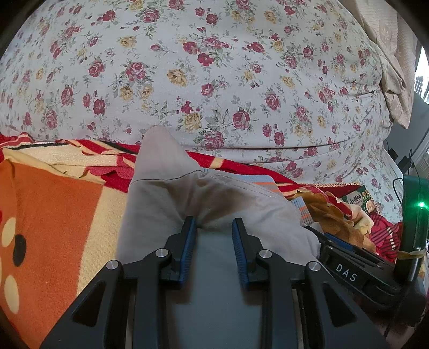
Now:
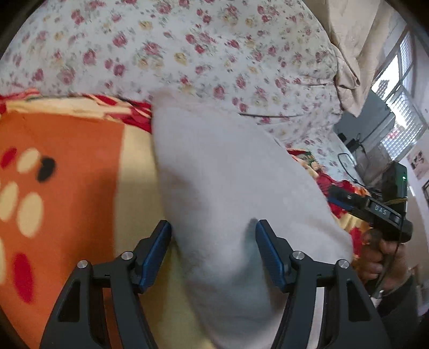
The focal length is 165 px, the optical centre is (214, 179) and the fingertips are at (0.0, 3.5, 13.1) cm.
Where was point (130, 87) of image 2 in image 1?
[116, 126]
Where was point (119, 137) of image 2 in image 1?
[94, 205]
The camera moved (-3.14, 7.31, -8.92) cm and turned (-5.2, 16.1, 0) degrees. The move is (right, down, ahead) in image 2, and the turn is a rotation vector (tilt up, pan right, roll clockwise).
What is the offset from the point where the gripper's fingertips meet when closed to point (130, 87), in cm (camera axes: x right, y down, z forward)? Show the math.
Match in image 1: (116, 126)
Lens distortion: noticeable, but triangulation still works here
With the camera's turn undone = (116, 126) rotated by (5.2, -16.1, 0) degrees = (32, 92)
Disparity in x = 32 − 130 = -98 px
Pixels from centre = 32 − 214 = -182 px
Depth = (focal length × move right − pixels from centre × move ahead) ÷ disparity = (165 × (-3.14) − (-182) × (-8.92)) ÷ (-98) = (-518.1 − 1623.44) ÷ (-98) = -2141.54 ÷ (-98) = 21.9 cm
Right of the camera ≈ -14.1 cm
Down from the camera ≈ -15.6 cm
From the fingertips = (right, down, depth) − fingertips = (-14.1, -15.6, 21.9) − (0.0, 3.5, 13.1) = (-14.1, -19.1, 8.8) cm
Between the fingers? no
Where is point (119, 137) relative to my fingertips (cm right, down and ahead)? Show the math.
Match in image 1: (94, 205)
Lens distortion: too large to triangulate
Estimated depth ≈ 17.9 cm
Right of the camera ≈ -12.0 cm
Down from the camera ≈ -5.4 cm
From the fingertips = (right, down, depth) − fingertips = (-12.0, -5.4, 17.9) − (0.0, 3.5, 13.1) = (-12.0, -8.9, 4.8) cm
Between the fingers? no
